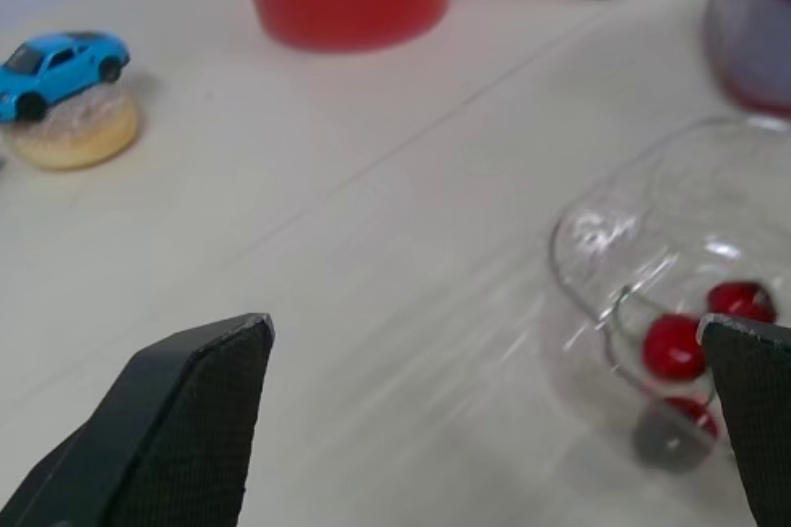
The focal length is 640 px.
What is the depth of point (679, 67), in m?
0.45
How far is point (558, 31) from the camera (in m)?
0.50
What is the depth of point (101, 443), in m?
0.06
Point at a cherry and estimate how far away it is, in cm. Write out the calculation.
Position in the image: (673, 355)
Edge pixels: (673, 315), (673, 380)
Apparent size = 380 − 315 = 65 px
Real size ≈ 2.8 cm
Depth = focal length × real size ÷ apparent size = 640 × 2.8 ÷ 65 = 27.6 cm
